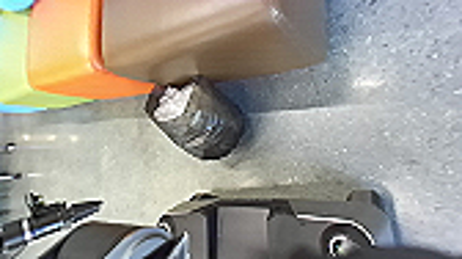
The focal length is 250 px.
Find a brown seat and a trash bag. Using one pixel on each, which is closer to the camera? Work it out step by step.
Brown seat: at (213, 34), depth ≈ 53.5 cm
Trash bag: at (210, 130), depth ≈ 78.6 cm
Depths: 53.5 < 78.6
Closer to the camera: brown seat
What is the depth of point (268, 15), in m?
0.468
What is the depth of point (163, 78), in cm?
82.7
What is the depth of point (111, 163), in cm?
150.5
